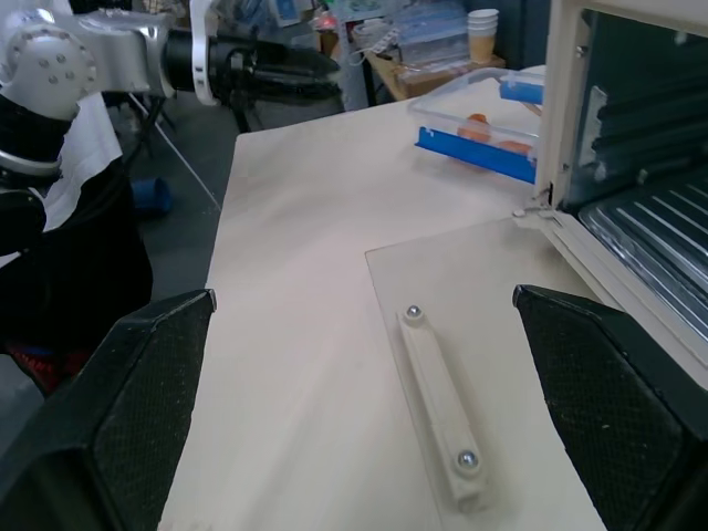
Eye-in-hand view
Distance, point (69, 61) to point (516, 274) in cm? 37.6cm.
how far is point (690, 195) from point (372, 304) in real life
Use cm. 24.6cm.
Determine whether point (690, 195) or point (410, 423) is closer to the camera. Point (410, 423).
What's the 3D distance point (185, 52) to point (608, 168) in cm? 35.0cm.
What depth would a depth sensor at the camera report for point (185, 52) in cm? 36.4cm.
What's the distance from my viewpoint to point (608, 168) in cm? 32.8cm.
